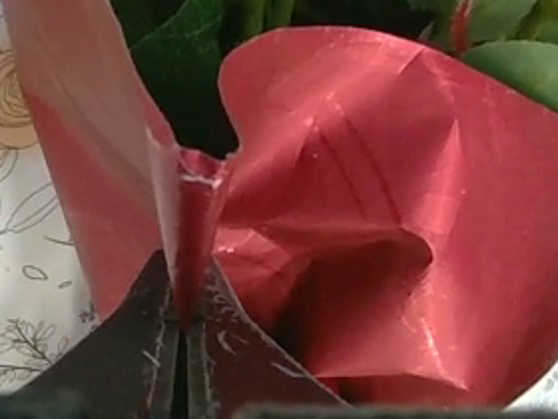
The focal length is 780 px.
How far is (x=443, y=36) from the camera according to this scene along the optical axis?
173mm

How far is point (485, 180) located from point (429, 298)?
0.026 m

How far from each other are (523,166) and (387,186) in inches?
1.10

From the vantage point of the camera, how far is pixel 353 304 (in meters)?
0.163

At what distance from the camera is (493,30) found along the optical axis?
172mm

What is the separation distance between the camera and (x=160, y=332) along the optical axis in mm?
101

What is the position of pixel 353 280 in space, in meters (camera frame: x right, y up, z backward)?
(0.015, -0.014, -0.164)

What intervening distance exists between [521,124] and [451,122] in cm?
1.4

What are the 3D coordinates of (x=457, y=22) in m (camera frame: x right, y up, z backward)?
(0.038, 0.040, -0.169)

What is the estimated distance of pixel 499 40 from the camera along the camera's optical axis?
0.524ft

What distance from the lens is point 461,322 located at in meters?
0.166

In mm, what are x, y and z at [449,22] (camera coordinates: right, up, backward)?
(36, 40, -170)

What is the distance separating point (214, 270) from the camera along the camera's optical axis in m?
0.128

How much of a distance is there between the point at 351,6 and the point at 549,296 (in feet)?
0.256

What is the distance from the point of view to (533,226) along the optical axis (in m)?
0.165

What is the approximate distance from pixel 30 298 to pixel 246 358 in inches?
5.14

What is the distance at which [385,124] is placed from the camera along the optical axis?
14.9 cm
